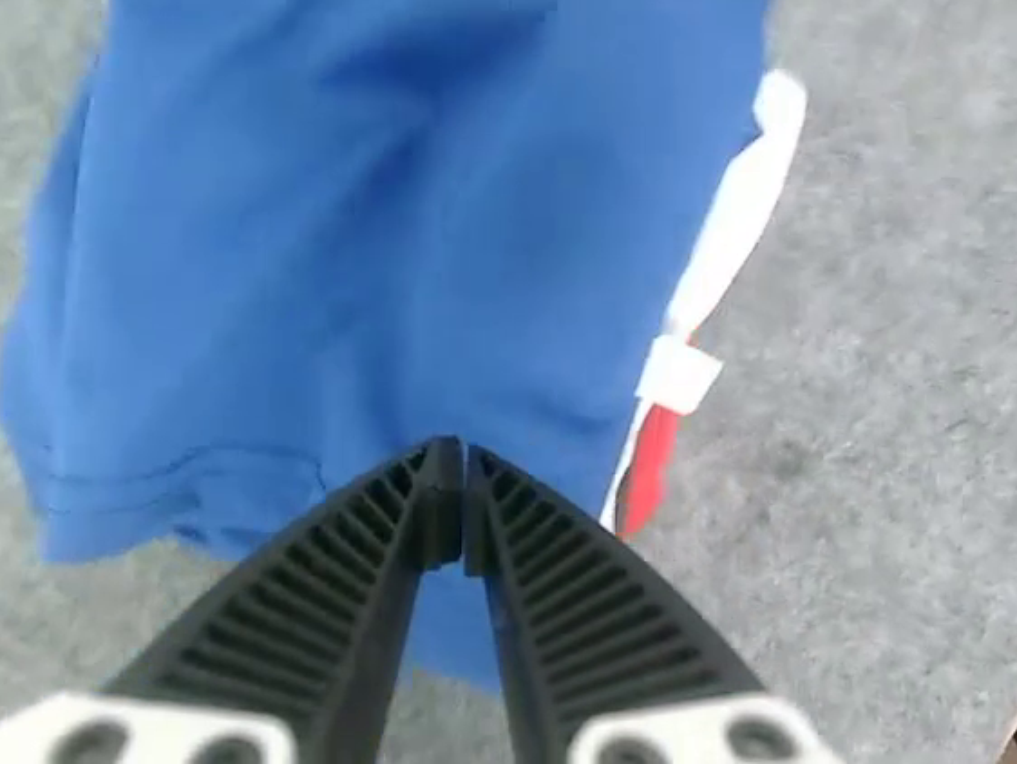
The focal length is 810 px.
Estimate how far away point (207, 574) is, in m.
0.257
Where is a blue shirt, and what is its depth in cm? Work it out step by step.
Pixel: (391, 203)
Endpoints: (28, 229), (751, 229)
Apparent size = 751 - 28 = 723 px
True size ≈ 16.2 cm
Distance = focal length * true size / apparent size = 810 * 16.2 / 723 = 18.1 cm
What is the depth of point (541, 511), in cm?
11.4
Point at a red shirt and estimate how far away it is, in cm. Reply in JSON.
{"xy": [643, 466], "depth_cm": 21.9}
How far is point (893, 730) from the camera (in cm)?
25.0
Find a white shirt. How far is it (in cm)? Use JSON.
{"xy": [742, 203], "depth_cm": 18.4}
